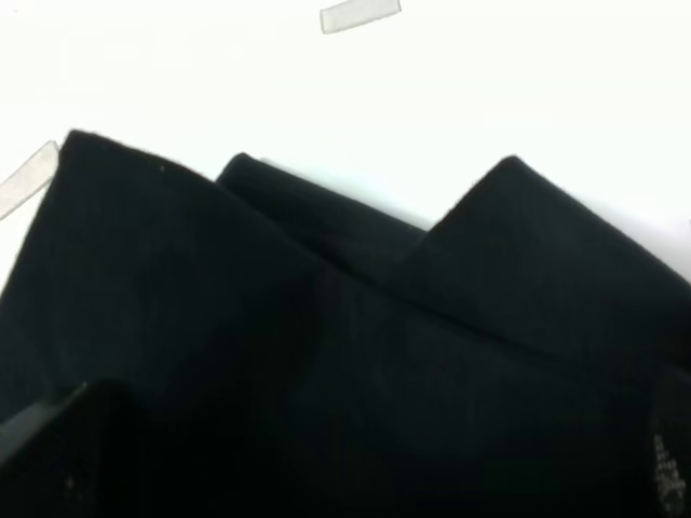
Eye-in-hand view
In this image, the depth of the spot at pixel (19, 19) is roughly 25 cm.
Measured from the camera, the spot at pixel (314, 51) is 23 cm away.
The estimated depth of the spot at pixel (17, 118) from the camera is 23 cm.
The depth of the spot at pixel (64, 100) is 23 cm.
